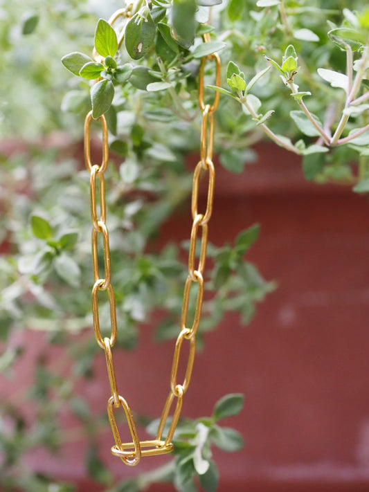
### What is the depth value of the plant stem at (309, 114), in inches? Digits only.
11.7

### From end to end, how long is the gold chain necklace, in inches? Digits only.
6.9

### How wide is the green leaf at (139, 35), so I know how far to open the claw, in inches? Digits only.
0.4

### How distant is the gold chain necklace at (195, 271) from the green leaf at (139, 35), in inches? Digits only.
3.5

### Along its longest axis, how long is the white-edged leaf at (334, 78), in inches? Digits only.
0.5

